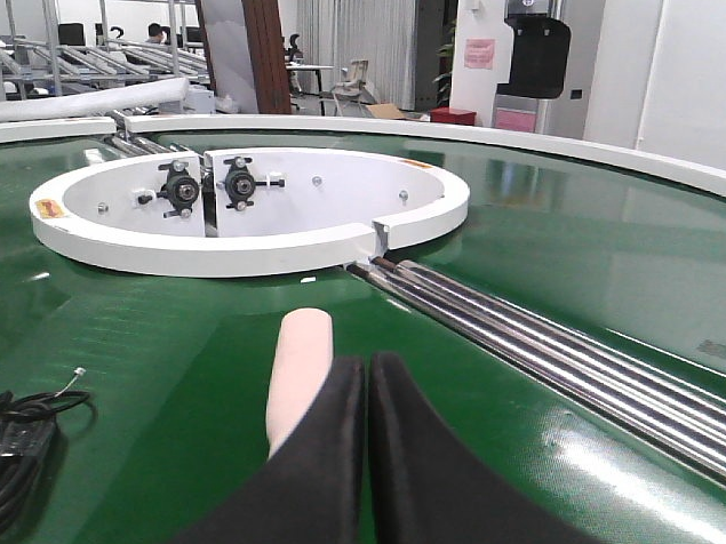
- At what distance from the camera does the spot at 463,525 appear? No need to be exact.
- About 7 centimeters.
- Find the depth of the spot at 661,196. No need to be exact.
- About 104 centimeters.
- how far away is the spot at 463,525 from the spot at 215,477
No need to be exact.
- About 32 centimeters.
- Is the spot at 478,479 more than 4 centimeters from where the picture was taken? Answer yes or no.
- Yes.
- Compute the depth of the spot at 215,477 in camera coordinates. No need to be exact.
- About 35 centimeters.
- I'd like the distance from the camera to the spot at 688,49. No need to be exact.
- About 293 centimeters.
